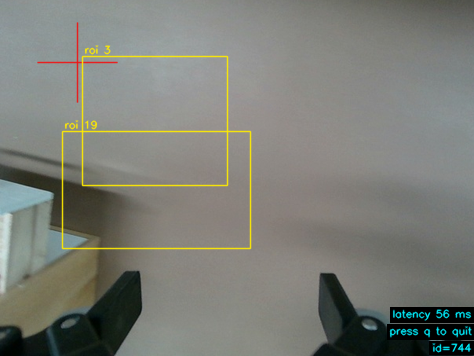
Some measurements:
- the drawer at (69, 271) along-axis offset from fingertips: 297 mm
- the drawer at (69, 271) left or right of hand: left
